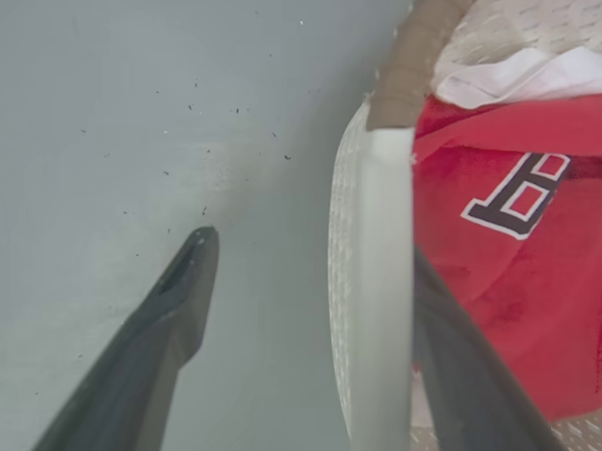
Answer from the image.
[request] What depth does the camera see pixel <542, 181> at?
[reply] ~181mm
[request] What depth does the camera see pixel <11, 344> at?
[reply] ~214mm
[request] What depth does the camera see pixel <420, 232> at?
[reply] ~167mm
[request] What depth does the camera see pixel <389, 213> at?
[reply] ~87mm
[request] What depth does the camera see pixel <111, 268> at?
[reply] ~211mm
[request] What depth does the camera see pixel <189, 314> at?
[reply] ~84mm
